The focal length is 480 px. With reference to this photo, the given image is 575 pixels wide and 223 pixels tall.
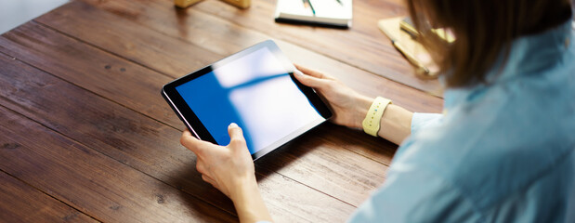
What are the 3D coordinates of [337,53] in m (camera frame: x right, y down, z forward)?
(0.14, -0.16, 1.35)

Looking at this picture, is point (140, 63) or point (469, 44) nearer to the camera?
point (469, 44)

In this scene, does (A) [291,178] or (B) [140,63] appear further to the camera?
(B) [140,63]

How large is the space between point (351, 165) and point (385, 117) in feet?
0.49

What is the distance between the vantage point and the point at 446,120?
1.95ft

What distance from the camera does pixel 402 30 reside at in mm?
1437

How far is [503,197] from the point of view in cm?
57

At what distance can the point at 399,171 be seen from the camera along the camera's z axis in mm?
613

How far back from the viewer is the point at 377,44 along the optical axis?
4.61 ft

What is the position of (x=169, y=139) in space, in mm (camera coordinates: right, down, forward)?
(-251, 60, 1027)

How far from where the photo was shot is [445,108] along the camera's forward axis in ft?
2.21

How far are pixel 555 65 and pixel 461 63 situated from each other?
0.11 m

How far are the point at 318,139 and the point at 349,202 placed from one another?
7.2 inches

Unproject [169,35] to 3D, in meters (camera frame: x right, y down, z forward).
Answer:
(-0.32, -0.21, 1.33)

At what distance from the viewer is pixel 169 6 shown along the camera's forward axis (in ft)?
4.76

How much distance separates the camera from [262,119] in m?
1.02

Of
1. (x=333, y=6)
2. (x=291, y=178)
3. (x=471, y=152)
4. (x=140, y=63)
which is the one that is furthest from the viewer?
(x=333, y=6)

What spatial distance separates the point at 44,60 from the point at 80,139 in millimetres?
312

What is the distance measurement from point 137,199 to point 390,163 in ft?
1.71

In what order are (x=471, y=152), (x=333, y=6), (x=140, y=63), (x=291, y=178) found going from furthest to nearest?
(x=333, y=6), (x=140, y=63), (x=291, y=178), (x=471, y=152)

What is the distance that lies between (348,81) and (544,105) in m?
0.71

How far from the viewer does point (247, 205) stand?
87 centimetres

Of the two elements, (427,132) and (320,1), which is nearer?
(427,132)
